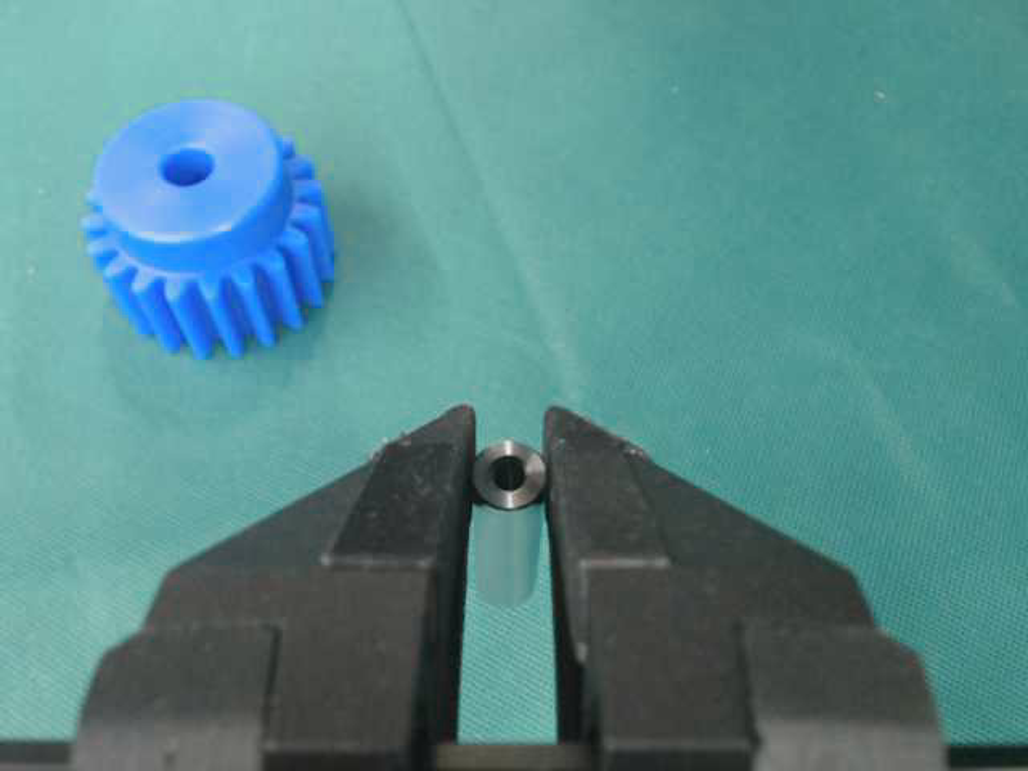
Question: If I'm looking through this camera, how far away is the gear (centimetres)? Leave out the unit.
Answer: 26.2

Question: To pick up the gear, how wide is it across (centimetres)? Leave out the unit.
Answer: 6.3

